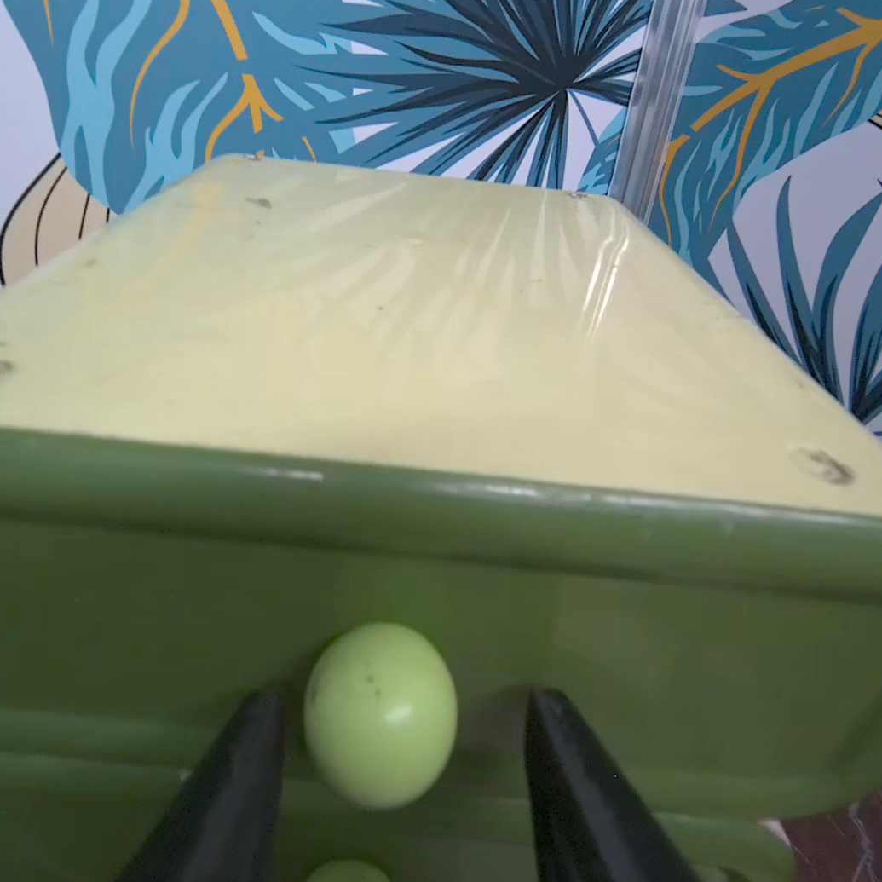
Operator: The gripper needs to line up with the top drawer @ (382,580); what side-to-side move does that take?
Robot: left by 0.1 inches
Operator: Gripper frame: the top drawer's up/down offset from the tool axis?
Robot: up by 1.0 inches
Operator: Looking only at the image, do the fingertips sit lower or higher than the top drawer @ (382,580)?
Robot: lower
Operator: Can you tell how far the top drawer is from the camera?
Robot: 3.4 inches
